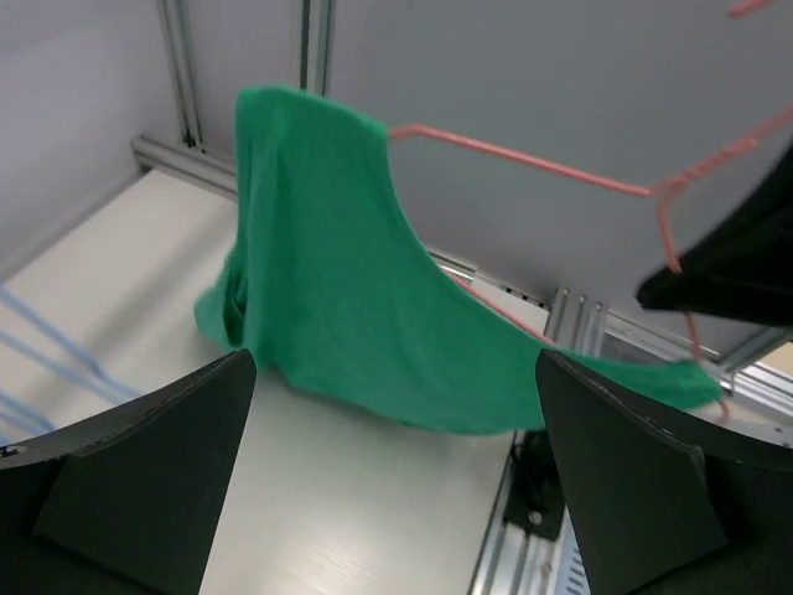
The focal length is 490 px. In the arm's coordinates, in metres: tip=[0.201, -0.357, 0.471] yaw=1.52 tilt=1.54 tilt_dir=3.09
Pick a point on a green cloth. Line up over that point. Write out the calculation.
Green cloth: at (328, 288)
Spot straight below the gripper: (323, 583)
Error right in the picture ~ -0.025 m
Error up in the picture ~ 0.154 m
Picture right, in the arm's axes = (cos(yaw), sin(yaw)) = (cos(1.52), sin(1.52)) = (0.051, 0.999)
Picture up, in the arm's axes = (-sin(yaw), cos(yaw)) = (-0.999, 0.051)
Move = error right * picture right + error up * picture up = -0.025 * (0.051, 0.999) + 0.154 * (-0.999, 0.051) = (-0.155, -0.017) m
Goal = tip + move = (0.201, -0.357) + (-0.155, -0.017) = (0.046, -0.374) m
Distance to move = sqrt((-0.155)**2 + (-0.017)**2) = 0.156 m
Lined up before moving (within 0.02 m)? 0.156 >= 0.02, so no
